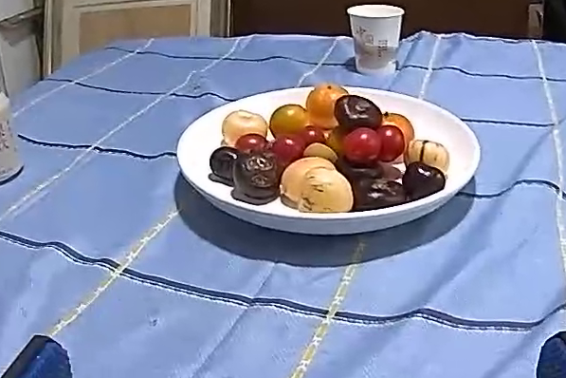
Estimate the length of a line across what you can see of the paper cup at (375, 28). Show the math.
Physical size ≈ 8.9 cm
Opposite edges: (375, 4), (375, 71)
Size in pixels = 71 - 4 = 67 px
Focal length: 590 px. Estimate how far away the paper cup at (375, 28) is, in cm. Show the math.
Depth = focal length * physical size / size in pixels = 590 * 8.9 / 67 = 78.4 cm
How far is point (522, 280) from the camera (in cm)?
37.2
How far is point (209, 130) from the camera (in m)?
0.546
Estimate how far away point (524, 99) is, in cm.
67.0
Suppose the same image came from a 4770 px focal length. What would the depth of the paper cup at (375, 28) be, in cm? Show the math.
Depth = focal length * physical size / size in pixels = 4770 * 8.9 / 67 = 633.6 cm
